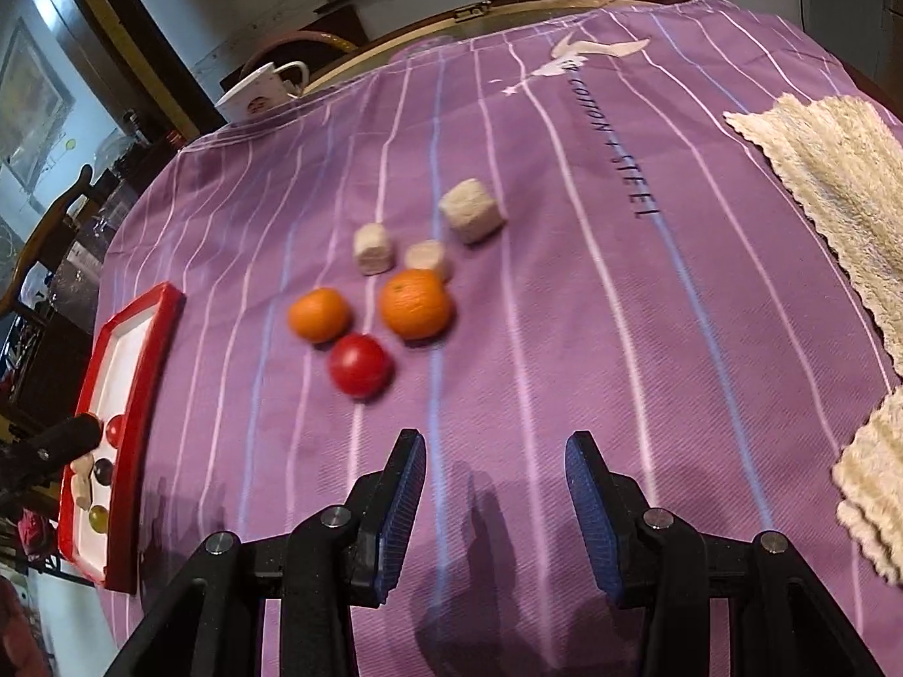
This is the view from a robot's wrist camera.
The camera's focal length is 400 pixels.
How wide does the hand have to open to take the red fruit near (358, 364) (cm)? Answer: 3.3 centimeters.
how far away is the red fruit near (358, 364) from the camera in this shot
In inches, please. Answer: 7.2 inches.
